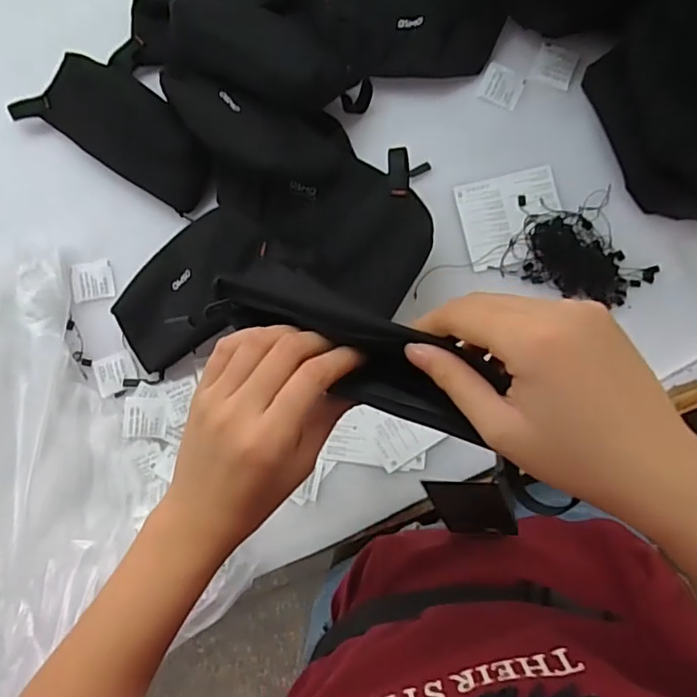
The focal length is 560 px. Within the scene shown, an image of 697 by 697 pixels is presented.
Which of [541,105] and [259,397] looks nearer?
[259,397]

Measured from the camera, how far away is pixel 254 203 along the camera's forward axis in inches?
20.98

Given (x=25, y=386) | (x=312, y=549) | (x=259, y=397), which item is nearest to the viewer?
(x=259, y=397)

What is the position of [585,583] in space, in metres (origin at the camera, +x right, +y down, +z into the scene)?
(0.152, 0.151, 0.367)

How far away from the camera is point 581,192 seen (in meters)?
0.570

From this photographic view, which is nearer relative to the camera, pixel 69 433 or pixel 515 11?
pixel 69 433

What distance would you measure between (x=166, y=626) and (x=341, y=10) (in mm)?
559

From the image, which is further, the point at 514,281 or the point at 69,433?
the point at 514,281

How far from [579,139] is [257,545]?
51.8 cm

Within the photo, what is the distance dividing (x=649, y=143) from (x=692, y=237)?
0.111m

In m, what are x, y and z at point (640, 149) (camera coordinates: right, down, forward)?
(0.268, -0.183, 0.526)

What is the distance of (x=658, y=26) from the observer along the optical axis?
48.0cm

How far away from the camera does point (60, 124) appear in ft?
1.852

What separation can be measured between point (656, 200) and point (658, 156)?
4.7 cm

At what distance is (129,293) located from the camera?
21.08 inches

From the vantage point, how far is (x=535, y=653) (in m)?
0.260

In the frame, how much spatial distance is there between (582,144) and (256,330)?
45.2cm

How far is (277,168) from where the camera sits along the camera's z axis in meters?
0.523

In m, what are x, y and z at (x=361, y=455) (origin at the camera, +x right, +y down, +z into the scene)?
(0.012, 0.106, 0.555)

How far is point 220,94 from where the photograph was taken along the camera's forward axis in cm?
51.3

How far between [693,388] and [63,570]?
603 mm

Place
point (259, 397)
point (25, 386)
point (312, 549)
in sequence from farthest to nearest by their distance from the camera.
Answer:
point (312, 549) → point (25, 386) → point (259, 397)

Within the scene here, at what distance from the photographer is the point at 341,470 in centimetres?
55.5
